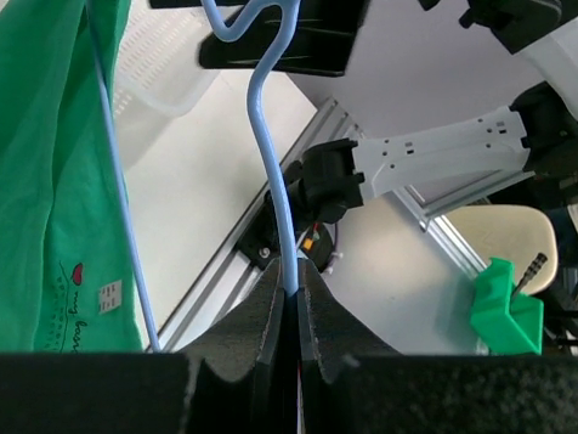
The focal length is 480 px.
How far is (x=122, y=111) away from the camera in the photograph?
0.562 m

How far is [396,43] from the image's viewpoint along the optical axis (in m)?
0.776

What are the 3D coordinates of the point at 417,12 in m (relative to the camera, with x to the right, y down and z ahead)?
(0.200, -0.318, 0.732)

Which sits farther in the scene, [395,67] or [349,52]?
[395,67]

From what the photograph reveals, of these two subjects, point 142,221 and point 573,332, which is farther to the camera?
point 573,332

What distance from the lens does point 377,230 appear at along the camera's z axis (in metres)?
0.825

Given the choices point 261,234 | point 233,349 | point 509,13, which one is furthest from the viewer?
point 261,234

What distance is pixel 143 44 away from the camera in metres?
0.630

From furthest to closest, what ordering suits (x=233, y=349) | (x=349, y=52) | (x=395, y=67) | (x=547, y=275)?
(x=547, y=275) > (x=395, y=67) > (x=349, y=52) > (x=233, y=349)

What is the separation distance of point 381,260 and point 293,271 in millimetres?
702

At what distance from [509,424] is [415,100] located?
854 millimetres

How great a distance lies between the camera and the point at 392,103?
0.849 m

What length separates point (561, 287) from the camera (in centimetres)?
186.0

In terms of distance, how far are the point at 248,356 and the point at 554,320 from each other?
6.528 ft

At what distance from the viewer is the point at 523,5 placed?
0.309 meters

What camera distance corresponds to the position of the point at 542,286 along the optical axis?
1072 millimetres

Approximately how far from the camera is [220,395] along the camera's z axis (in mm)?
43

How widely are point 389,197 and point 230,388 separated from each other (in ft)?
2.861

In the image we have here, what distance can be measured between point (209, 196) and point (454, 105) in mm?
463

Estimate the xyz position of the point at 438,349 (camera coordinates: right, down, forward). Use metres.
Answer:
(0.257, 0.227, 0.812)

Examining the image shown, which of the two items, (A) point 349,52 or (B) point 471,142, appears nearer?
(A) point 349,52

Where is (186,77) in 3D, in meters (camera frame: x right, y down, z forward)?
(-0.141, -0.192, 0.653)

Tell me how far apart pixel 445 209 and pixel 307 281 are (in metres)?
0.872
